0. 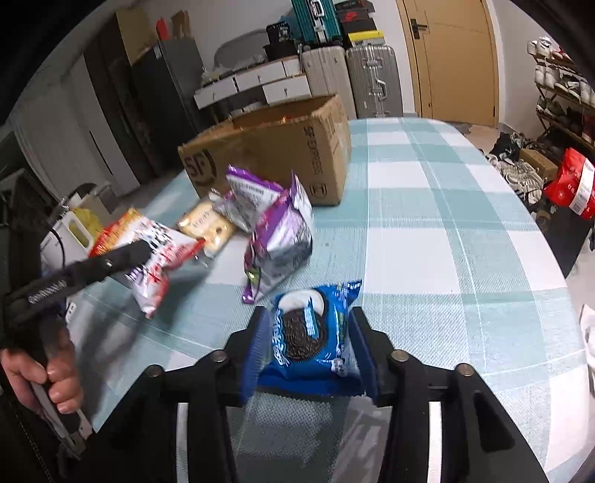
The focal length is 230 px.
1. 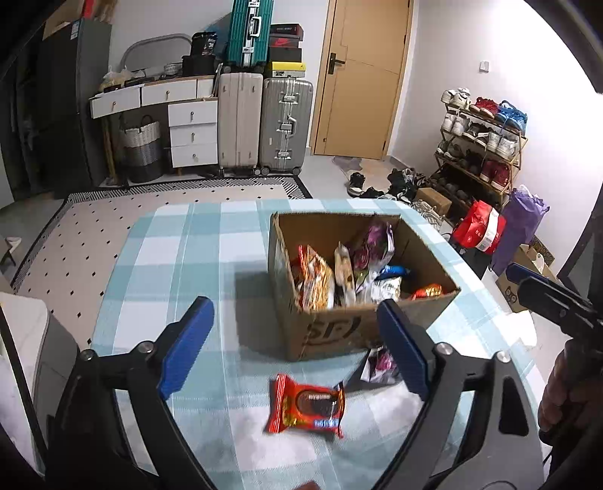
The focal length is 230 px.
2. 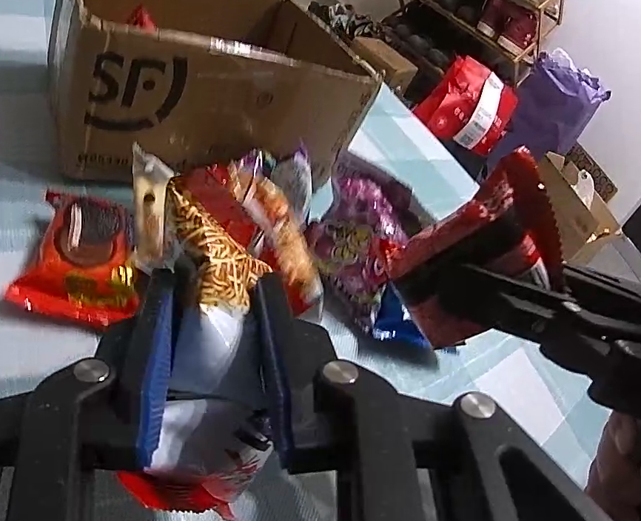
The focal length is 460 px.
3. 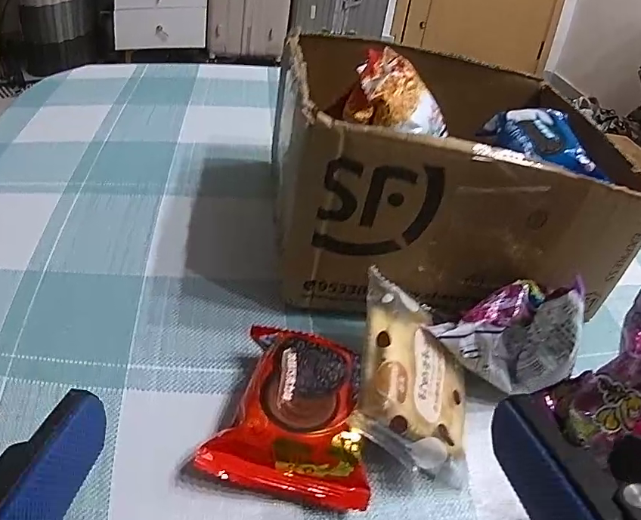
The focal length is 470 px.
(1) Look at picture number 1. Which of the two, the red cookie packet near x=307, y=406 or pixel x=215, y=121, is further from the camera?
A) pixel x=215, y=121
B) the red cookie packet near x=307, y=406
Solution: A
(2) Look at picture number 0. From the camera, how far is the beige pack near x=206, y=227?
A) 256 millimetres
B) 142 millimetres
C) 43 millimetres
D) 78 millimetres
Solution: A
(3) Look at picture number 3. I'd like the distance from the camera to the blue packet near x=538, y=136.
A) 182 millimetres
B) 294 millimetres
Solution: B
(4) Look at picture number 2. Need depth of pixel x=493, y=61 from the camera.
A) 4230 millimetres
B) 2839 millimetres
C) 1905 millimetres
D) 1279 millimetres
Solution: C
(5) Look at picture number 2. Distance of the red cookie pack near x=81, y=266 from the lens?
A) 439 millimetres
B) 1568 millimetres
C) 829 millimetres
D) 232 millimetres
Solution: D
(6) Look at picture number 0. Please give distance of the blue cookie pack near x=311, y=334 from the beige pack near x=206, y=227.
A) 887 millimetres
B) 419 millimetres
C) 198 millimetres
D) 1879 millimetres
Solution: C
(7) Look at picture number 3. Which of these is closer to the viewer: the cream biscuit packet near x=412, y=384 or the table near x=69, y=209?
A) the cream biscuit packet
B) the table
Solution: A
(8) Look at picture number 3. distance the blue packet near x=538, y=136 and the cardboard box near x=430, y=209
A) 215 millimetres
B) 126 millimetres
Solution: B
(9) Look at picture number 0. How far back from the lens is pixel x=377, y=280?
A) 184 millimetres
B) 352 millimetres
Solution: A
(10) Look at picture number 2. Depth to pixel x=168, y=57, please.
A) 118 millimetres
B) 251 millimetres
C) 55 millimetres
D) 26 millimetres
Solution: B
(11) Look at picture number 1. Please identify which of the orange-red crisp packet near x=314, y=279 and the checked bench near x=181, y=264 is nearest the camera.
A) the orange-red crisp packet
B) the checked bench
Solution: A
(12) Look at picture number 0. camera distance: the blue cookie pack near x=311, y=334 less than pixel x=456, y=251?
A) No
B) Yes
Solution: B
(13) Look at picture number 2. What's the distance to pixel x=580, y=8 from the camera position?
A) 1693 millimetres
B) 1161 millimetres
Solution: A
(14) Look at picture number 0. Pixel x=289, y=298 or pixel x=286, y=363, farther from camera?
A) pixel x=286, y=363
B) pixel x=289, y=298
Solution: B
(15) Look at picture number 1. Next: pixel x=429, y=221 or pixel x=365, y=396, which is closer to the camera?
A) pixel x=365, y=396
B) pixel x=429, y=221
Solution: A
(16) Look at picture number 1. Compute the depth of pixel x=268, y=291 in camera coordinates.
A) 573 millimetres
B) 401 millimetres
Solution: B
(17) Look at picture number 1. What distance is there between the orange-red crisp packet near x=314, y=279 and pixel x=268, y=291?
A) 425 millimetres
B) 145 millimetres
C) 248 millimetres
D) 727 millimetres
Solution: B
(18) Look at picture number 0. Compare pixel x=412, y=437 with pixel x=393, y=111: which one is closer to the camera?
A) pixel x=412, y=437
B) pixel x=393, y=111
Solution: A
